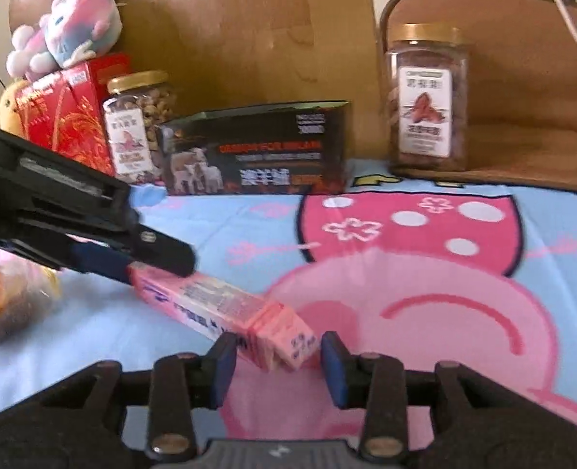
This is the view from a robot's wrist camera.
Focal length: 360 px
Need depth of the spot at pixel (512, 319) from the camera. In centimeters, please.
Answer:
16.1 centimeters
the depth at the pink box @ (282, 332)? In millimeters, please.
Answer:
129 millimeters
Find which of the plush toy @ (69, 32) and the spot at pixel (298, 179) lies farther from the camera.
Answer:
the plush toy @ (69, 32)
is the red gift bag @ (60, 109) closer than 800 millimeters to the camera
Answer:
yes
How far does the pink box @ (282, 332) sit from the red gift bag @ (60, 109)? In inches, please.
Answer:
20.9 inches
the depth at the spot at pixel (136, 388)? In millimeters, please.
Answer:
80 millimeters
